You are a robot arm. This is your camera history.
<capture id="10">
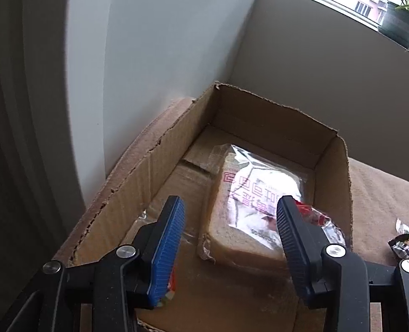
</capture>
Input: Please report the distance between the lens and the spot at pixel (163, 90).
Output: 281 mm
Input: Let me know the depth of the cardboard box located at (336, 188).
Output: 238 mm
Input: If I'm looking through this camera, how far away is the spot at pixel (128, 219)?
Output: 197 mm
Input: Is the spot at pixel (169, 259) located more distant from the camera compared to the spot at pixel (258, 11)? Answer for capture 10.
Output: No
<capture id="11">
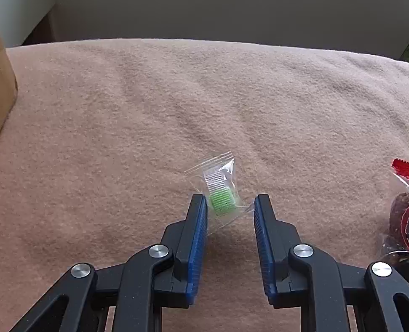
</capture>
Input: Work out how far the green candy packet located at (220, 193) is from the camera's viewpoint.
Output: 140 mm
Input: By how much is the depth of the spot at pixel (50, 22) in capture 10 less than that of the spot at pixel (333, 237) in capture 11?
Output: 44 mm
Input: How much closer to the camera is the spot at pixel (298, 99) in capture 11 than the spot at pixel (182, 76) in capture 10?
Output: 134 mm
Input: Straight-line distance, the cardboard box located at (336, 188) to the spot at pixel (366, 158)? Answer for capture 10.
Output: 676 mm
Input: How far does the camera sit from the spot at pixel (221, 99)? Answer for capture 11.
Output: 180 mm
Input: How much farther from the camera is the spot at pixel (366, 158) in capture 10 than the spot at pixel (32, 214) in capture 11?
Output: 645 mm
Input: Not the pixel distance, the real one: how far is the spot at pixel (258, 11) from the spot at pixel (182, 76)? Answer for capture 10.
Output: 456 mm
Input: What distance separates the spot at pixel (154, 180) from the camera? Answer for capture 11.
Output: 142 mm
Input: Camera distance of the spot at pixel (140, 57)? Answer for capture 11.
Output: 191 mm
